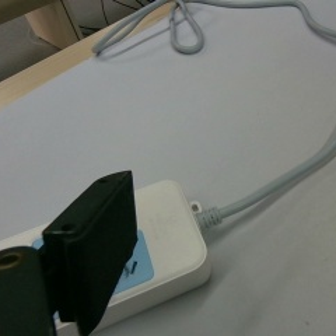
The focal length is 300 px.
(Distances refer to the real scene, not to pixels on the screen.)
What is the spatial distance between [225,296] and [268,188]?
86 mm

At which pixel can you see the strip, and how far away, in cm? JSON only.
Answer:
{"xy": [165, 245], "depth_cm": 18.5}

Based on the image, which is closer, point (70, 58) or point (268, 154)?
point (268, 154)

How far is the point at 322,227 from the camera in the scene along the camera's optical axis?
19.8cm

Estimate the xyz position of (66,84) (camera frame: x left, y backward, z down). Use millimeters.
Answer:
(116, -374, -97)

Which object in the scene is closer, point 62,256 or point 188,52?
point 62,256

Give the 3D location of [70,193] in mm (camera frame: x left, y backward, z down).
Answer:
(79, -266, 22)

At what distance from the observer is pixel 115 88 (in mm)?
352

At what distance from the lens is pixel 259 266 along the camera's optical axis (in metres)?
0.192

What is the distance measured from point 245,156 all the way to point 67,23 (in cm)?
167.1

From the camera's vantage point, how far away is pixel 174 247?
7.21 inches

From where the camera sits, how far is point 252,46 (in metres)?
0.361

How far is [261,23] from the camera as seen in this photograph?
1.296 ft

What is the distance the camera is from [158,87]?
1.112ft

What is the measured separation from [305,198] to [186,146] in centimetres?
11.2

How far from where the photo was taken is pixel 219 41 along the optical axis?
1.254 feet

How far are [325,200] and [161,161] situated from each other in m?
0.138

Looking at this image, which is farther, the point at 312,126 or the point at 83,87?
the point at 83,87
